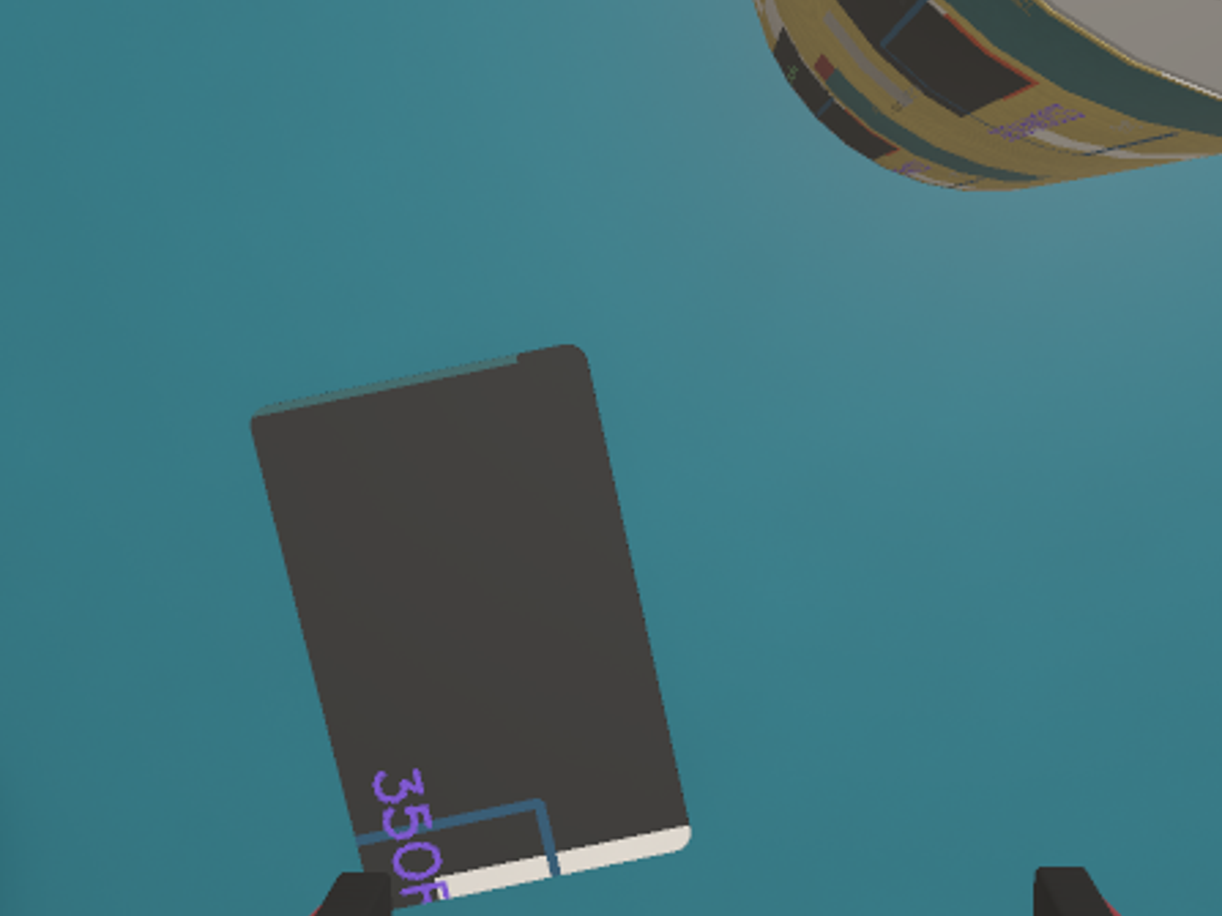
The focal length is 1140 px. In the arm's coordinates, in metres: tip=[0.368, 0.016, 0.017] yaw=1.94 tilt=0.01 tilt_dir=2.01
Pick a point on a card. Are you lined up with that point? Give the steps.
Card: at (474, 624)
Where the gripper would land: (710, 756)
Offset right in the picture ≈ -0.038 m
Offset up in the picture ≈ 0.022 m
Picture right, in the arm's axes = (cos(yaw), sin(yaw)) = (cos(1.94), sin(1.94)) = (-0.361, 0.933)
Picture up, in the arm's axes = (-sin(yaw), cos(yaw)) = (-0.933, -0.361)
Move = offset right * picture right + offset up * picture up = -0.038 * (-0.361, 0.933) + 0.022 * (-0.933, -0.361) = (-0.007, -0.043) m
Goal = tip + move = (0.368, 0.016) + (-0.007, -0.043) = (0.361, -0.027) m
Length of the move = sqrt((-0.007)^2 + (-0.043)^2) = 0.044 m
Lined up (within 0.02 m)? 0.044 >= 0.02, so no
